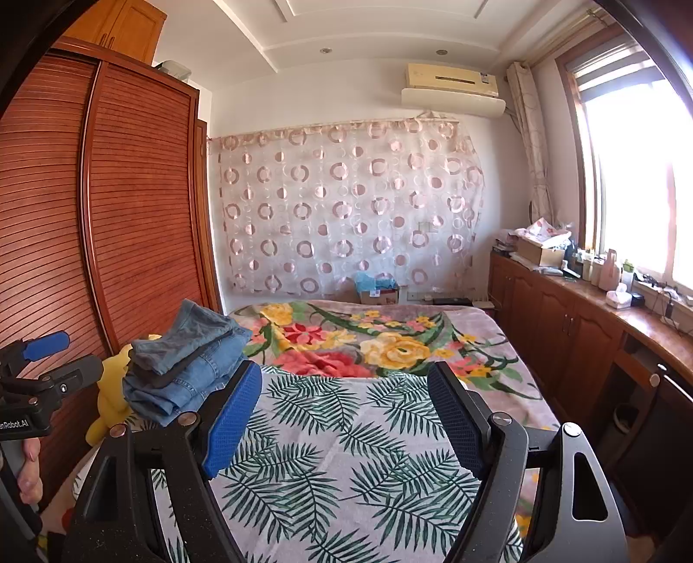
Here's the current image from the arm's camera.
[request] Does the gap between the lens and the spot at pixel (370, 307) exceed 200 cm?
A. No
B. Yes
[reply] A
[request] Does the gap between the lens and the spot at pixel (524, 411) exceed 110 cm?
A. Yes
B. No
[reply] B
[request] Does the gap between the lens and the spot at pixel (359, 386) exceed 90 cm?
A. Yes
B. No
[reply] B
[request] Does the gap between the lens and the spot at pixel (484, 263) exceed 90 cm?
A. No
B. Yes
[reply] B
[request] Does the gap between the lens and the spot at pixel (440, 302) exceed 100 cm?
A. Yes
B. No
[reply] A
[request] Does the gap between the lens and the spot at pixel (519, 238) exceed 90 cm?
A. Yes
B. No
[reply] A
